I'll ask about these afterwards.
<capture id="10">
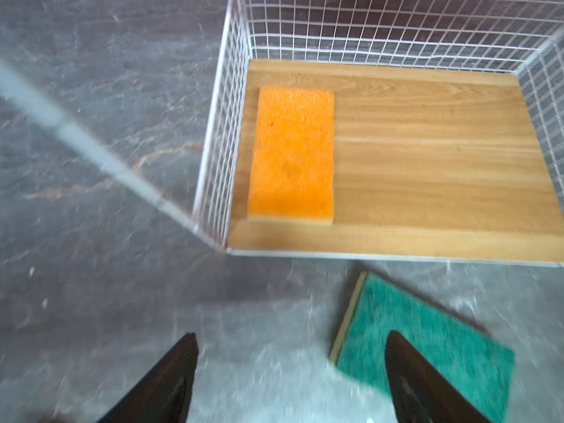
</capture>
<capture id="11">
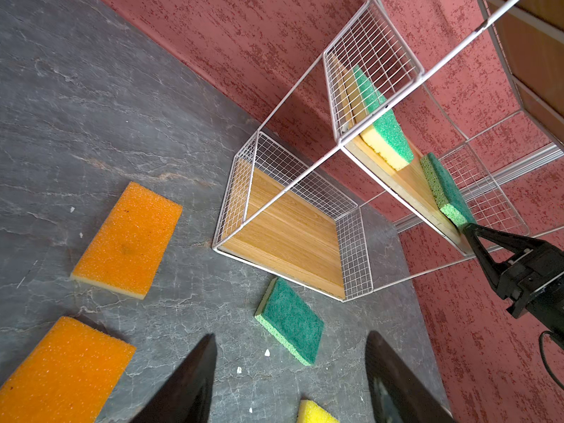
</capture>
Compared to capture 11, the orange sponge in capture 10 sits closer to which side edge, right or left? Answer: right
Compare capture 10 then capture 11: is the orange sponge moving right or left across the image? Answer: left
